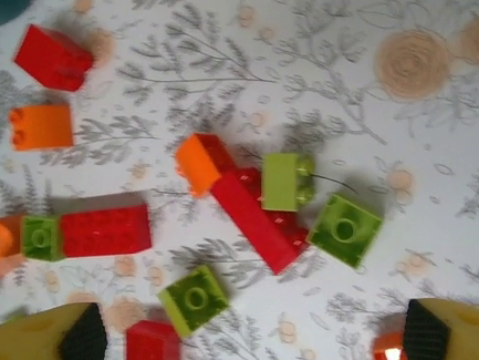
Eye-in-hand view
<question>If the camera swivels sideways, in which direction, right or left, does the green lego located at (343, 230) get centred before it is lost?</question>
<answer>right</answer>
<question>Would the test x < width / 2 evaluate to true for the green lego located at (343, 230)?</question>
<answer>no</answer>
